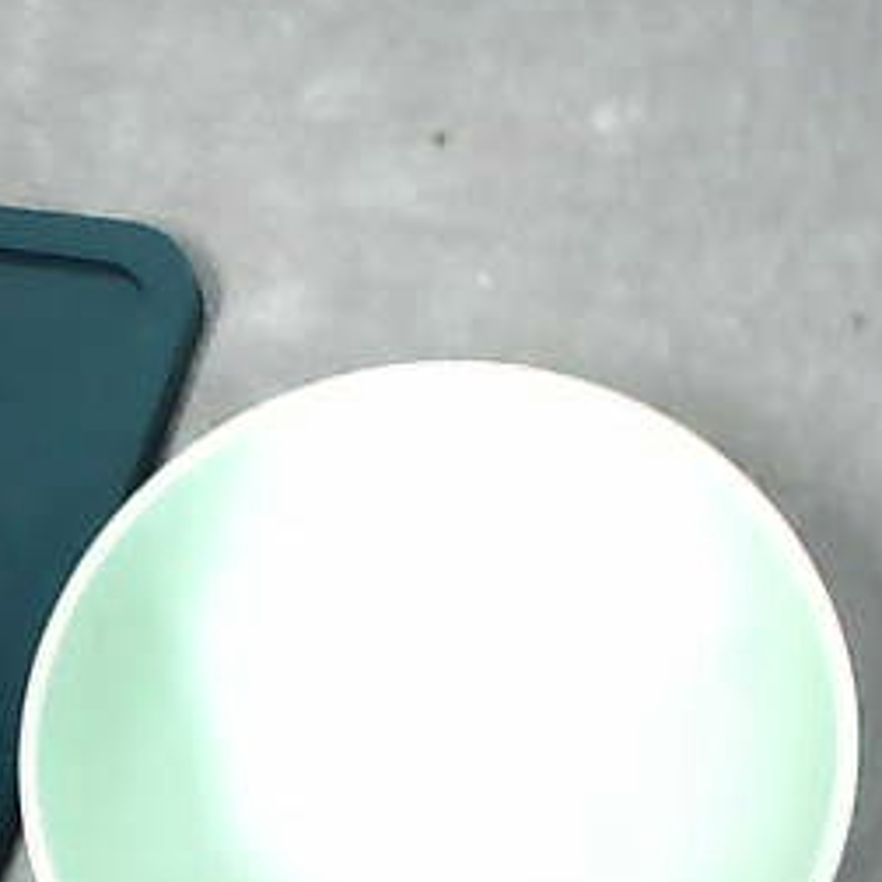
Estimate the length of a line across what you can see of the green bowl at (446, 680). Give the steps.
Real span: about 13.5 cm
Opposite edges: (32, 685), (849, 806)
Span in the image = sqrt((849 - 32)^2 + (806 - 685)^2) = 826 px
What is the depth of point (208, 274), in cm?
37.9
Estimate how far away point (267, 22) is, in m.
0.41
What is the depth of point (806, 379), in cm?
33.0
